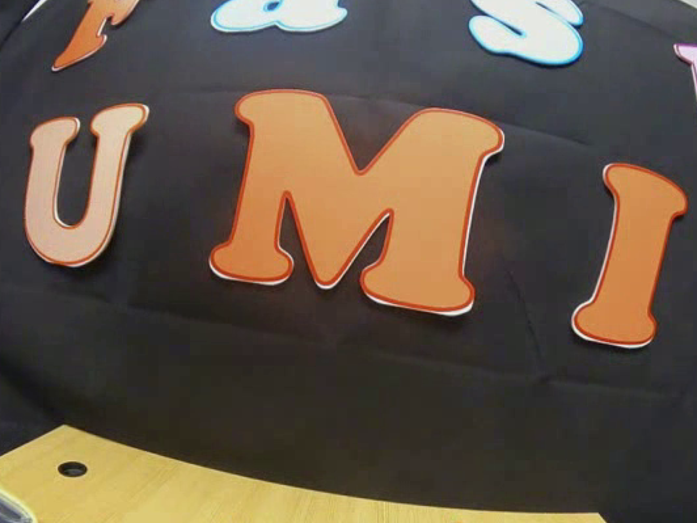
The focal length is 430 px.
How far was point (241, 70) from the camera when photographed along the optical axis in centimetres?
57.0

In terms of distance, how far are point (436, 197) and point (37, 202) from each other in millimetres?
672

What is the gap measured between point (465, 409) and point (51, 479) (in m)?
0.680

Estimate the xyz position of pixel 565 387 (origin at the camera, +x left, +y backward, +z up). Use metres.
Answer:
(-0.319, -0.530, -0.192)

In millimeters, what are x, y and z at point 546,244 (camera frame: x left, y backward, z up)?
(-265, -524, 37)

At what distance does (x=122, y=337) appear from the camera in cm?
59.0

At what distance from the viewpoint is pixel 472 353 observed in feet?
1.772

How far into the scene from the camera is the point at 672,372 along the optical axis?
510 millimetres

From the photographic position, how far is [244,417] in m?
0.586

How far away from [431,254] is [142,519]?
586 millimetres

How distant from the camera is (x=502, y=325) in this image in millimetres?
534

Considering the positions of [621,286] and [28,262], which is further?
[28,262]

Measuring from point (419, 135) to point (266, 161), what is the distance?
20.6 centimetres

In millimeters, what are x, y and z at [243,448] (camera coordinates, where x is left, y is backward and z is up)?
(172, -595, -333)

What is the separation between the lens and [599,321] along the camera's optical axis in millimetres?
520

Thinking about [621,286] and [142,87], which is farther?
[142,87]

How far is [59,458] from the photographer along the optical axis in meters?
0.537

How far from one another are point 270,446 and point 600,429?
1.751ft

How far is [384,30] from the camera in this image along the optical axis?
55.4cm

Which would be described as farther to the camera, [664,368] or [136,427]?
[136,427]

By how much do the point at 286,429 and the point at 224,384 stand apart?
0.399 feet
